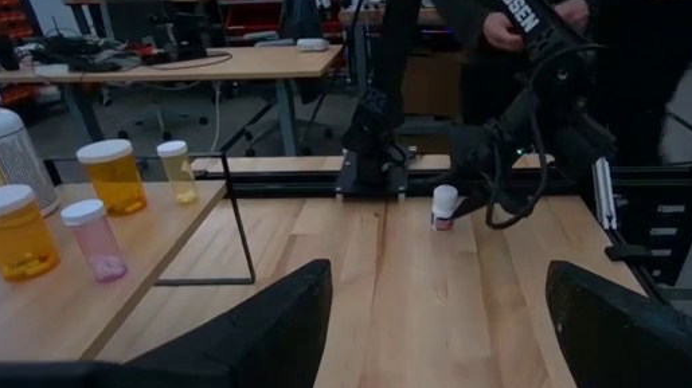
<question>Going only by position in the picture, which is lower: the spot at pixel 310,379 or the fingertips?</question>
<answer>the spot at pixel 310,379</answer>
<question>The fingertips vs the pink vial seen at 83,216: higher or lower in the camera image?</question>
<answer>lower</answer>
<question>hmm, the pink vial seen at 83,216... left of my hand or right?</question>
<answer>left</answer>
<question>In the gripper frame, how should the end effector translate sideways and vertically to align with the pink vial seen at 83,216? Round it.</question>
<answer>left: 25 cm; down: 6 cm</answer>
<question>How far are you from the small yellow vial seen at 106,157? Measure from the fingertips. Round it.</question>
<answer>about 43 cm</answer>
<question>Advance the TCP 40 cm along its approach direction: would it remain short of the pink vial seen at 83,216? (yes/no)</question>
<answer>no</answer>
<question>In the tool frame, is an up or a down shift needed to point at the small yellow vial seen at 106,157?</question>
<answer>down</answer>
